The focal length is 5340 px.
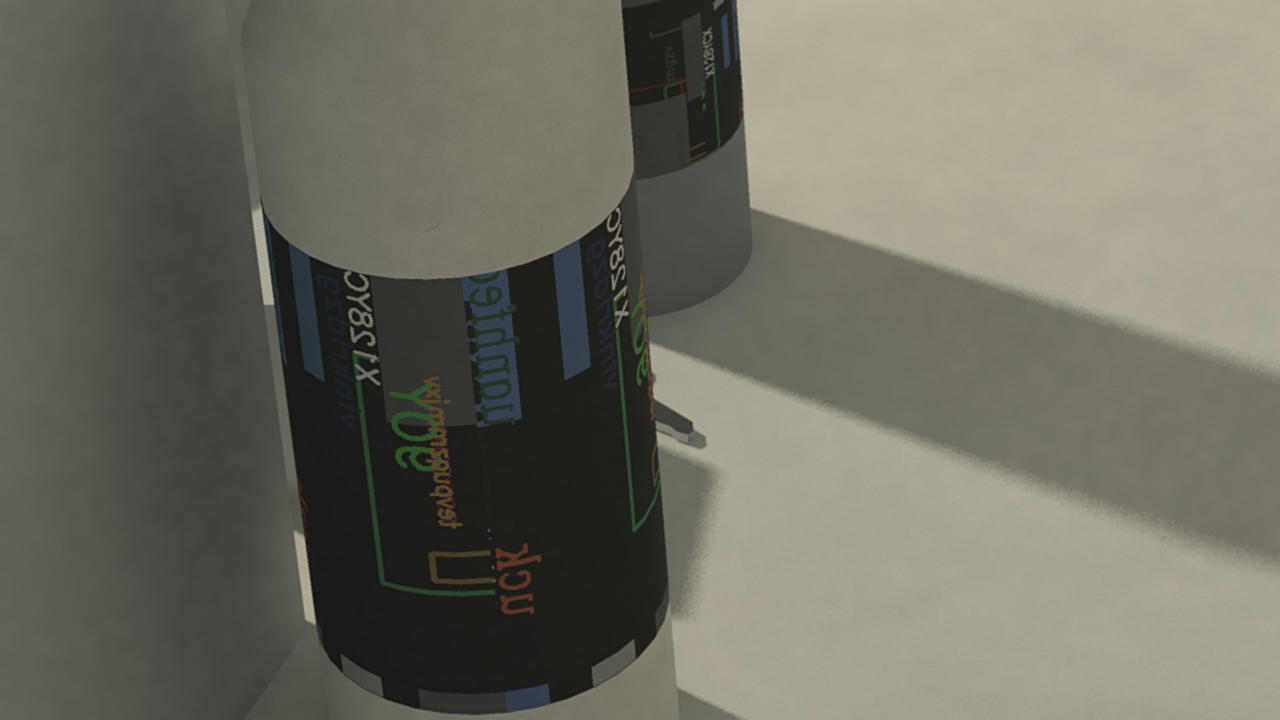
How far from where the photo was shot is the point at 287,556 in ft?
3.906

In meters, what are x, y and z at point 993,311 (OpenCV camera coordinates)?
(0.086, -0.012, 1.292)

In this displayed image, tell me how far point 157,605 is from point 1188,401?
267 millimetres

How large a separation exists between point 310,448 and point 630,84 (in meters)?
0.196

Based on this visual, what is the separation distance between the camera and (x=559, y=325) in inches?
41.97

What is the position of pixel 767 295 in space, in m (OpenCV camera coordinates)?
(0.031, -0.016, 1.305)

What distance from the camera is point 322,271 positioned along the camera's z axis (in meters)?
1.061

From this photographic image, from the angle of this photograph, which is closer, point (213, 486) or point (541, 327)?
point (541, 327)

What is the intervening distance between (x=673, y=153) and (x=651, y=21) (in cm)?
3.8

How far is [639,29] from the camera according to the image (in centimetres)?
125.4

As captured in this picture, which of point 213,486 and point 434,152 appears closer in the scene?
point 434,152

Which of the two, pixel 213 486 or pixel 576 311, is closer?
pixel 576 311

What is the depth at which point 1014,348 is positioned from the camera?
1.279m

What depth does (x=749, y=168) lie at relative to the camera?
53.21 inches

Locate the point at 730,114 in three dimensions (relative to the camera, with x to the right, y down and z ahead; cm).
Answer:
(2.2, -5.9, 128.6)

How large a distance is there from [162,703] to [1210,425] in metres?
0.265

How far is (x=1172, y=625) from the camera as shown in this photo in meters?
1.188

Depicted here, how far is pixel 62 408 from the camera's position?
1.072m

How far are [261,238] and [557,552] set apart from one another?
0.173 metres

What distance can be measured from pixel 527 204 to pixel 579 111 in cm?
2.1

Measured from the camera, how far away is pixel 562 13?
1039 millimetres
